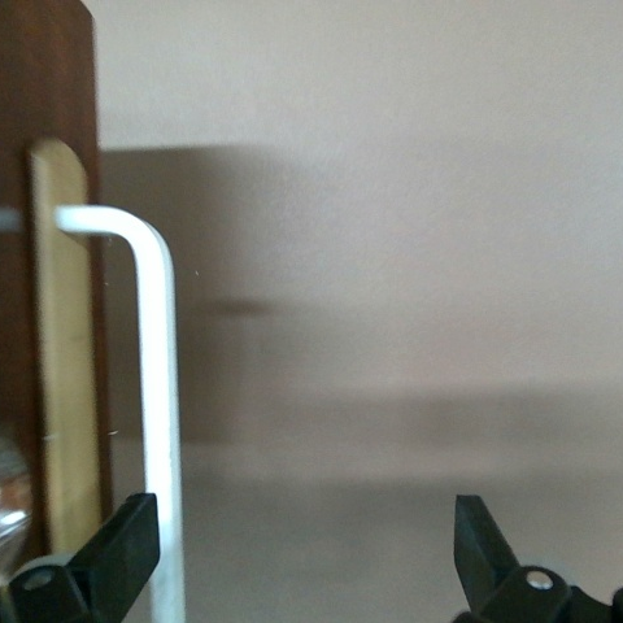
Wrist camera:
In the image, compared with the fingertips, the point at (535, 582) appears lower.
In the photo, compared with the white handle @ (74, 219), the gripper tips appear lower.
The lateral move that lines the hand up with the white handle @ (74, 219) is 0.071 m left.
